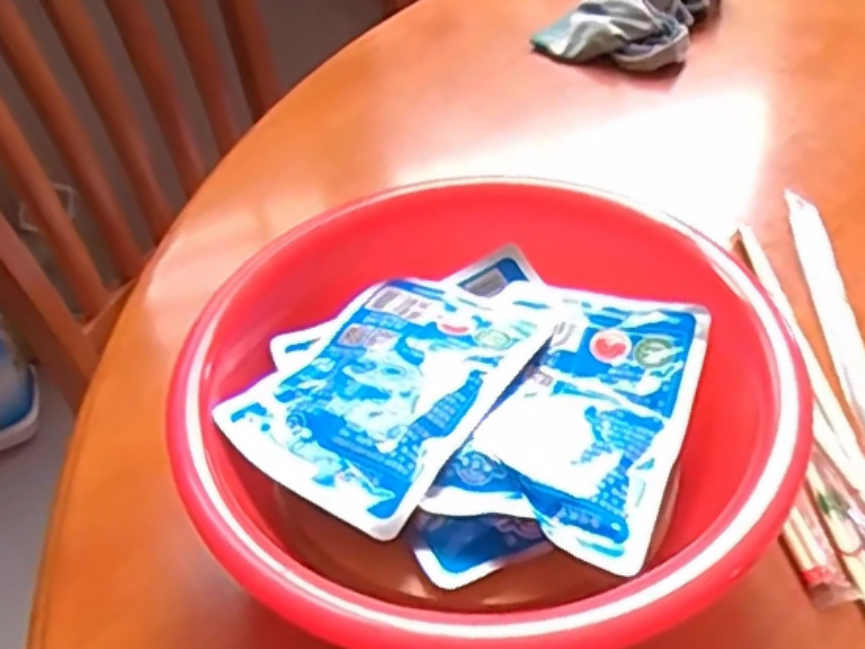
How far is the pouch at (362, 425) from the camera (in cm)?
36.4
